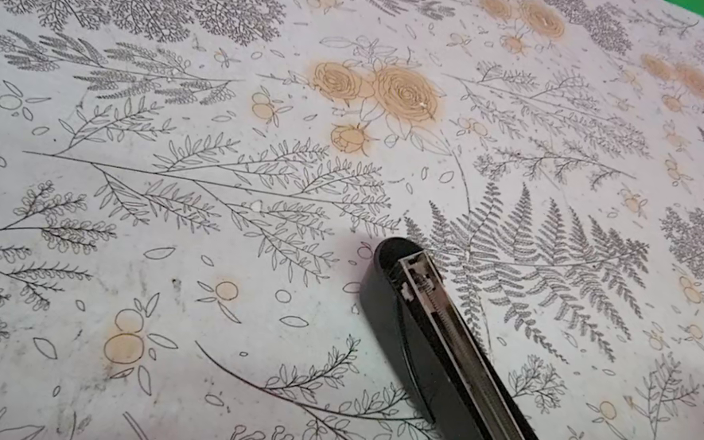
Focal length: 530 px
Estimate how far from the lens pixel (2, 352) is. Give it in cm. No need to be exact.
About 17 cm
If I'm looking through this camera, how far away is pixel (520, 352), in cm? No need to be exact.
About 24 cm
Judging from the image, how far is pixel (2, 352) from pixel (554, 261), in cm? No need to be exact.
About 25 cm
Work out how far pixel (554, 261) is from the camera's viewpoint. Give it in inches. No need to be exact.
About 11 in
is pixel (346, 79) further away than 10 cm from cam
Yes
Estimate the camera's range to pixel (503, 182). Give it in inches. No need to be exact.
About 12 in
